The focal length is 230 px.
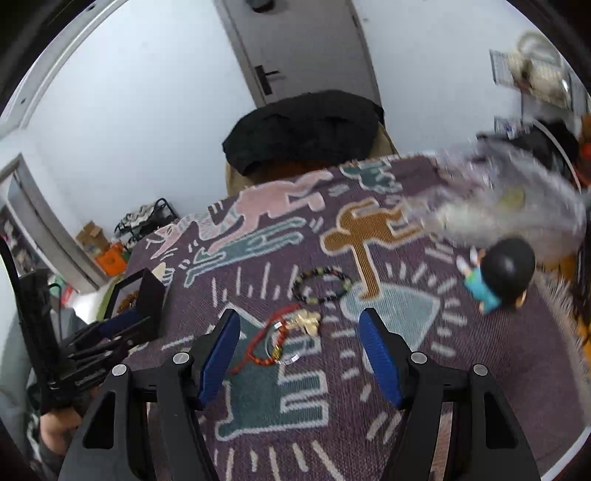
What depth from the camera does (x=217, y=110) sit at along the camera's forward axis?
131.3cm

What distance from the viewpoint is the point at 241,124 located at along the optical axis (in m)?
0.625

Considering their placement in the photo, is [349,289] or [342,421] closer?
[342,421]

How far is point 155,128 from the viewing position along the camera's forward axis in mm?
1292

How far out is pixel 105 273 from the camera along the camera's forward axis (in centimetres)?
202.1

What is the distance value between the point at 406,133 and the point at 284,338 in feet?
4.850

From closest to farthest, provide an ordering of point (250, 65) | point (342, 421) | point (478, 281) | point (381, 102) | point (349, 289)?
1. point (342, 421)
2. point (478, 281)
3. point (349, 289)
4. point (250, 65)
5. point (381, 102)

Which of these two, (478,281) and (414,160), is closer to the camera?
(478,281)

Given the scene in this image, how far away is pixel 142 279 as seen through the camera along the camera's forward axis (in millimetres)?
317

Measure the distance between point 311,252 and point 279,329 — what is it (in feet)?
0.408

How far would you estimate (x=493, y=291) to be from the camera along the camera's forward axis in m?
0.157

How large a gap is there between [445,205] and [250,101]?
1.544 meters

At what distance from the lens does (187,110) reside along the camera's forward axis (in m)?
1.264

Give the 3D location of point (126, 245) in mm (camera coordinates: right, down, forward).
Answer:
(-1680, -87, 1754)

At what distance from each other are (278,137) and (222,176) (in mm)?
1266

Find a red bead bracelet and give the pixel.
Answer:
[266, 342]

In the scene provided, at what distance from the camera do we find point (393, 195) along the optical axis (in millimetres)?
367

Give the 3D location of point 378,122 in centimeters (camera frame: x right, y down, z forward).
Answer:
(23.5, -39.0, 56.2)
